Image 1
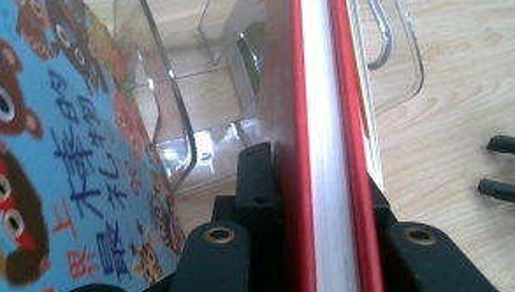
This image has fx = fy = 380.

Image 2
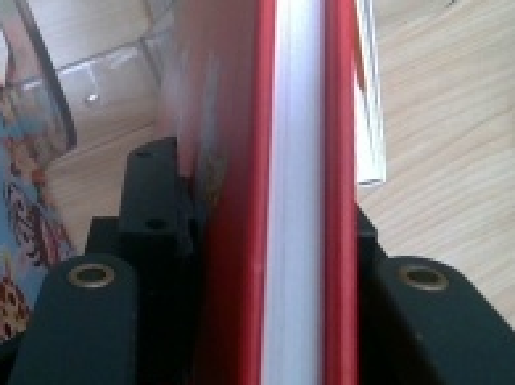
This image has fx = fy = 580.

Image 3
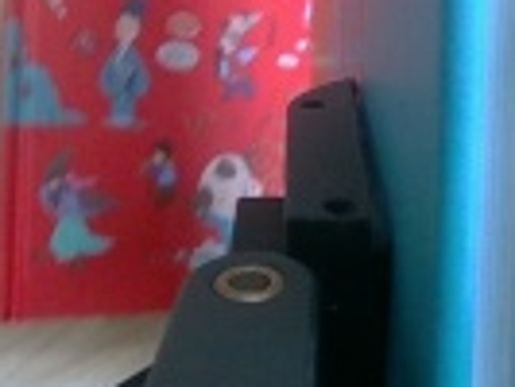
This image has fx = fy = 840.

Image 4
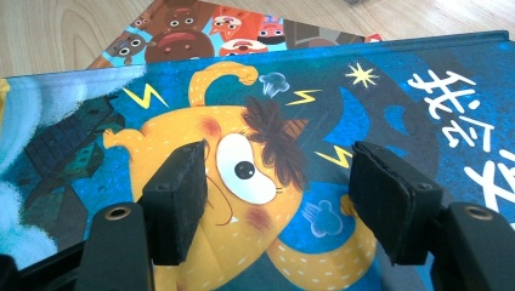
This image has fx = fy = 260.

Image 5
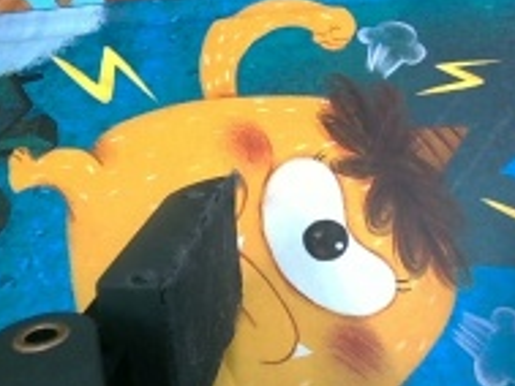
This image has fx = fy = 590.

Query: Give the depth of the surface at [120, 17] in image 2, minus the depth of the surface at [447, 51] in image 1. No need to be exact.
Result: -7 in
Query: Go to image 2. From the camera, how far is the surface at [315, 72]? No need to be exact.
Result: 3 in
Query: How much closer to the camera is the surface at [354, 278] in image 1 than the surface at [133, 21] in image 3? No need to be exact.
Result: 10 in
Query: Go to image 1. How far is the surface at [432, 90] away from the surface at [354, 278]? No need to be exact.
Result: 18 in
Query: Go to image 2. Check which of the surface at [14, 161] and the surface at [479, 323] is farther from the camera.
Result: the surface at [14, 161]
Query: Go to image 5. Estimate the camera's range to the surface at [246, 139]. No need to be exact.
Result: 5 in
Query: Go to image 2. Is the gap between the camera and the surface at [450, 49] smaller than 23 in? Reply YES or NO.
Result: YES
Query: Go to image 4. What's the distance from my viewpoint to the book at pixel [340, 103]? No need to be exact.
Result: 5 in
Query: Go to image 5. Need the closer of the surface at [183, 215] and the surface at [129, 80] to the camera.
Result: the surface at [183, 215]
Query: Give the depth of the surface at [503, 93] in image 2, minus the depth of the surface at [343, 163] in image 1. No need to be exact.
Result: 14 in
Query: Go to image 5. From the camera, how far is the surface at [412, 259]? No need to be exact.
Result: 4 in
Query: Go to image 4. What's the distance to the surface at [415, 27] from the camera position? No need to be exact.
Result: 8 in
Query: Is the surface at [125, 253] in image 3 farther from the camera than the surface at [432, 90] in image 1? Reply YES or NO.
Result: NO
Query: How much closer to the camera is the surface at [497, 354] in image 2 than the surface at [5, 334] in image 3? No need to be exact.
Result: 10 in
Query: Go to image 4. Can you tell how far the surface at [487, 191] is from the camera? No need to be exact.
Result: 4 in
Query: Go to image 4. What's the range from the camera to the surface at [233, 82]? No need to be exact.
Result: 5 in
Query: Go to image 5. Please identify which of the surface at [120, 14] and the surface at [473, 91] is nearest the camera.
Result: the surface at [473, 91]
